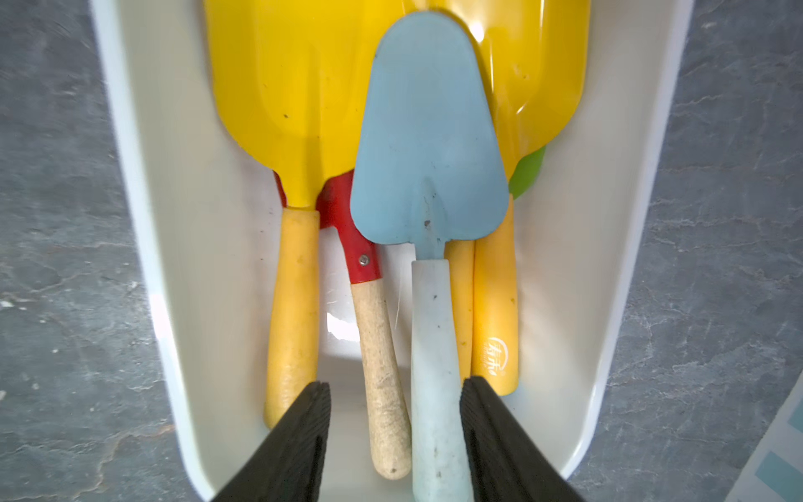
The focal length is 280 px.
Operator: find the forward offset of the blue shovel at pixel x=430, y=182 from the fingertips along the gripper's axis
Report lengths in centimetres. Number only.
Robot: 5.9
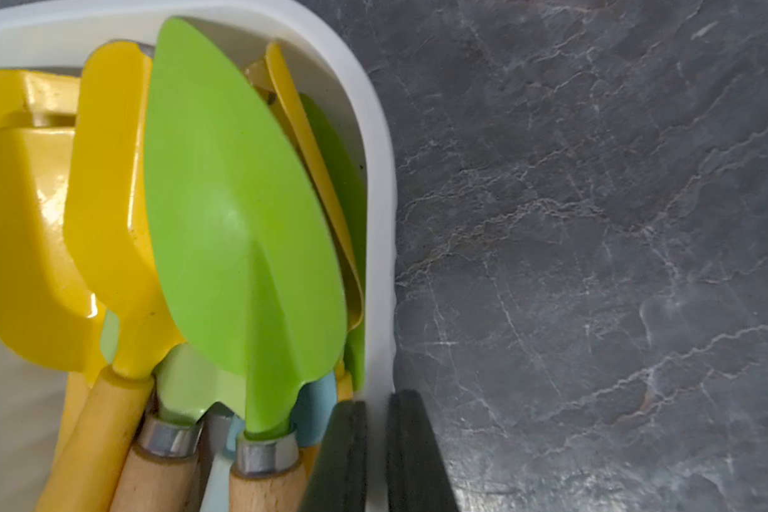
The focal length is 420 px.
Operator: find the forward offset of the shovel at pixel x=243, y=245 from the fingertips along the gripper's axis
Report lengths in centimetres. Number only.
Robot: 3.3
